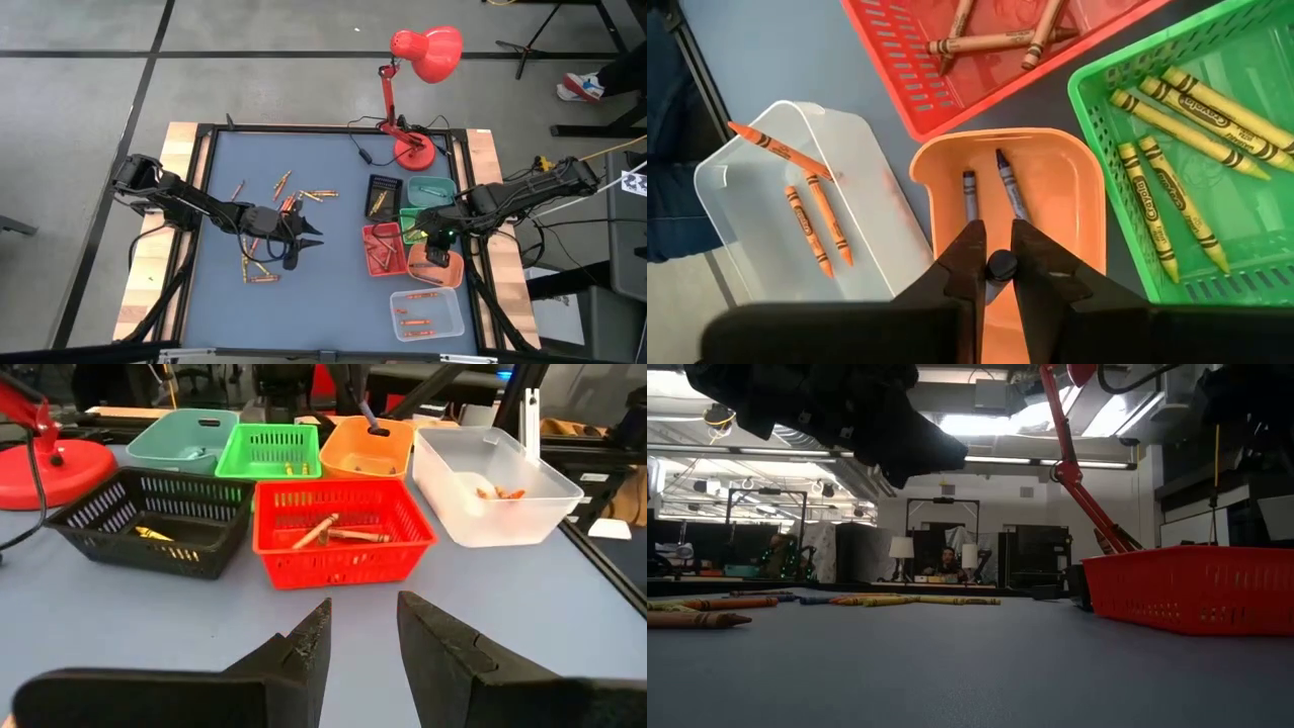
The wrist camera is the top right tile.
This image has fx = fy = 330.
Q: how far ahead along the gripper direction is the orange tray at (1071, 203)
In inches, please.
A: The forward distance from the fingertips along the gripper's axis to the orange tray at (1071, 203) is 3.8 inches.
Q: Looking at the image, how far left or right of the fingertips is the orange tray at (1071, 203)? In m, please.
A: In the left-right direction, the orange tray at (1071, 203) is displaced from the claw by 0.056 meters right.
